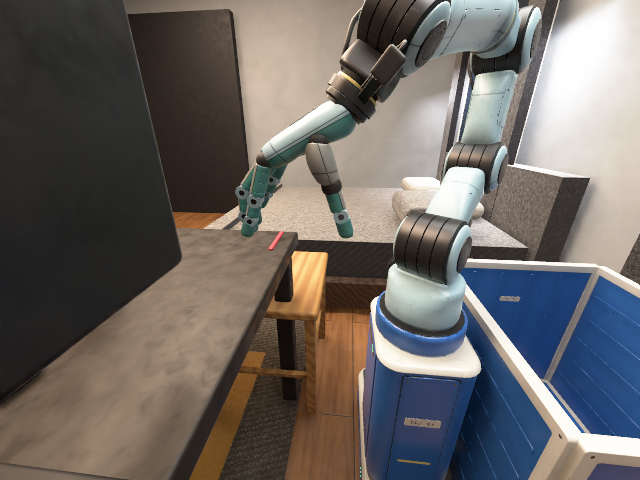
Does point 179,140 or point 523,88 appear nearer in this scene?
point 523,88

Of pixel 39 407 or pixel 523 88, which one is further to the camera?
pixel 523 88

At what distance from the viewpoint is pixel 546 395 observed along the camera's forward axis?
0.406 m

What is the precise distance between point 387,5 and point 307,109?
324.6 centimetres

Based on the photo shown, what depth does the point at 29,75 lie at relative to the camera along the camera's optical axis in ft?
0.592

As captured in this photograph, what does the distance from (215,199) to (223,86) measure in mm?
1400

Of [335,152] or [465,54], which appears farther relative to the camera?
[335,152]

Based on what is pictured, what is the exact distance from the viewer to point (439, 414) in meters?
0.553

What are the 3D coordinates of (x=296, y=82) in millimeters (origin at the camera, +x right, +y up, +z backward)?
(-279, 1870, -3088)

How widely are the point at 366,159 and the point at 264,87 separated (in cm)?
151.7

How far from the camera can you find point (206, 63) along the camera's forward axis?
299.4 centimetres

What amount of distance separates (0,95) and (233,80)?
3.463 m

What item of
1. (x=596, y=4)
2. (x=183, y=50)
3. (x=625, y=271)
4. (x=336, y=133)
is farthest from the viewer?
(x=183, y=50)

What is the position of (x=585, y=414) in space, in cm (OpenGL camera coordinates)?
(83.4, -54.8, -81.7)

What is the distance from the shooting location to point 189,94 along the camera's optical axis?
10.298 feet

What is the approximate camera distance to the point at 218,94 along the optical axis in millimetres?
3106

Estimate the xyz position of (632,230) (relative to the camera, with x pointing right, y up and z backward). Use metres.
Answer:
(1.292, 0.039, -1.075)

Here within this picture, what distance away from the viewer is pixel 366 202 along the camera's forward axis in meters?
2.359

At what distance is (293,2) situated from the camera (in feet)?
9.194

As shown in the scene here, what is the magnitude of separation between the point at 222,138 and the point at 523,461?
12.016 ft

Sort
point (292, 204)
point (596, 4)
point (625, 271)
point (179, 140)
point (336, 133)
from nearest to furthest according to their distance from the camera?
point (336, 133), point (625, 271), point (596, 4), point (292, 204), point (179, 140)

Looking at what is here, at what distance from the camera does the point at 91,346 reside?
411mm

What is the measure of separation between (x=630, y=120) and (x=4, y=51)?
5.964ft
